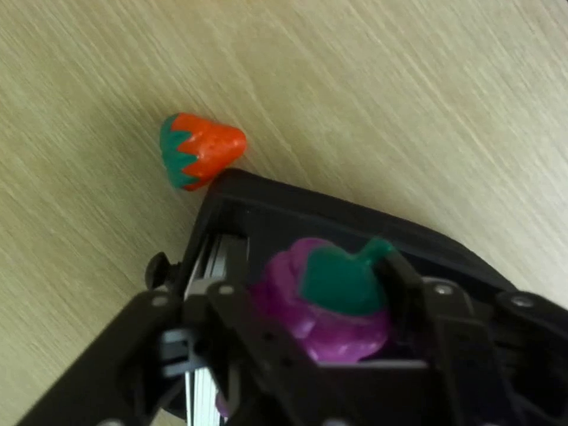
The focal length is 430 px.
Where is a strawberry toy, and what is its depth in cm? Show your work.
Pixel: (210, 148)
Opposite edges: (160, 143), (230, 165)
Apparent size = √((230 − 160)² + (165 − 143)²) = 73 px
Physical size ≈ 4.1 cm
Distance from the camera = focal length × physical size ÷ apparent size = 430 × 4.1 ÷ 73 = 24.2 cm
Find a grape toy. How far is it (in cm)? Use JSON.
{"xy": [309, 331], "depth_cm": 13.2}
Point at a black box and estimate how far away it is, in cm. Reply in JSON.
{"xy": [356, 210], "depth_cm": 26.1}
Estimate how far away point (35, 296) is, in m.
0.32
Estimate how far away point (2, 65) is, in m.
0.27
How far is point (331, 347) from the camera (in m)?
0.13
